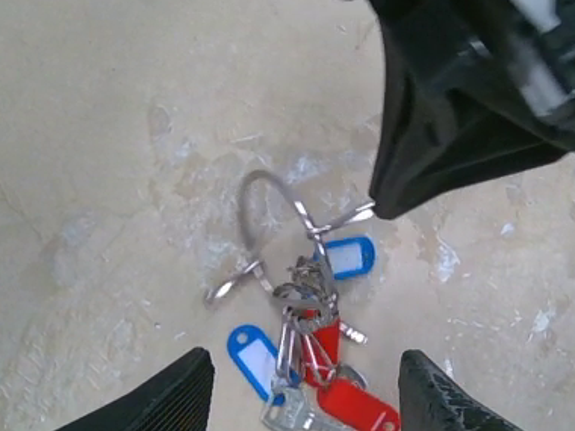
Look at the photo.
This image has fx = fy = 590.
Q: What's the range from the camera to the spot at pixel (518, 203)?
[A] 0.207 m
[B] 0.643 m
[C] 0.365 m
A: C
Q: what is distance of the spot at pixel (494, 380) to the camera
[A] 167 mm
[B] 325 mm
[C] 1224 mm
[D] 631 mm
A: B
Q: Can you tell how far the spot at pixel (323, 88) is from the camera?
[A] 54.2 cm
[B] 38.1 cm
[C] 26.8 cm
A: B
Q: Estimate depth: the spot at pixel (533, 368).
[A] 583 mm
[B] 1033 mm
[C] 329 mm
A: C
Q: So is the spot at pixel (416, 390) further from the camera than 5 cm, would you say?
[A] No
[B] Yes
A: B
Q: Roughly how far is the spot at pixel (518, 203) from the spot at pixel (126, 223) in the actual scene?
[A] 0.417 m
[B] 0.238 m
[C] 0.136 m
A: B
